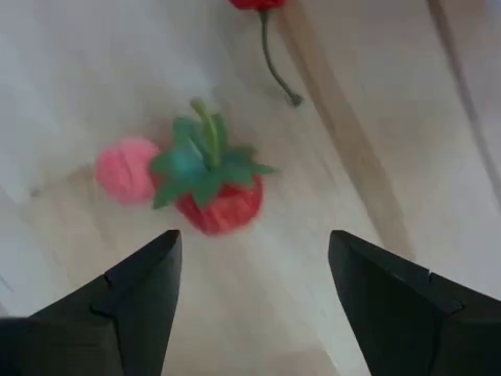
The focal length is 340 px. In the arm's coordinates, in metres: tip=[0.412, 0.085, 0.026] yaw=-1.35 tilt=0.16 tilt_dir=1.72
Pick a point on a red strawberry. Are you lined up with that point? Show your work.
Red strawberry: pixel (218, 198)
Going straight down, the gripper lands at: (272, 206)
Offset right in the image ≈ -0.015 m
Offset up in the image ≈ 0.014 m
Image right, in the arm's axes = (cos(yaw), sin(yaw)) = (cos(-1.35), sin(-1.35)) = (0.219, -0.976)
Image up, in the arm's axes = (-sin(yaw), cos(yaw)) = (0.976, 0.219)
Move = offset right × image right + offset up × image up = -0.015 × (0.219, -0.976) + 0.014 × (0.976, 0.219) = (0.010, 0.018) m
Goal = tip + move = (0.412, 0.085) + (0.010, 0.018) = (0.422, 0.103) m
Length of the move = √(0.010² + 0.018²) = 0.021 m
Lined up (within 0.02 m)? 0.021 ≥ 0.02, so no
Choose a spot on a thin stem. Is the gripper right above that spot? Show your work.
Thin stem: pixel (264, 40)
Going straight down, the gripper lands at: (272, 206)
Offset right in the image ≈ -0.004 m
Offset up in the image ≈ 0.062 m
Image right, in the arm's axes = (cos(yaw), sin(yaw)) = (cos(-1.35), sin(-1.35)) = (0.219, -0.976)
Image up, in the arm's axes = (-sin(yaw), cos(yaw)) = (0.976, 0.219)
Move = offset right × image right + offset up × image up = -0.004 × (0.219, -0.976) + 0.062 × (0.976, 0.219) = (0.060, 0.017) m
Goal = tip + move = (0.412, 0.085) + (0.060, 0.017) = (0.472, 0.102) m
Length of the move = √(0.060² + 0.017²) = 0.062 m
Lined up (within 0.02 m)? 0.062 ≥ 0.02, so no
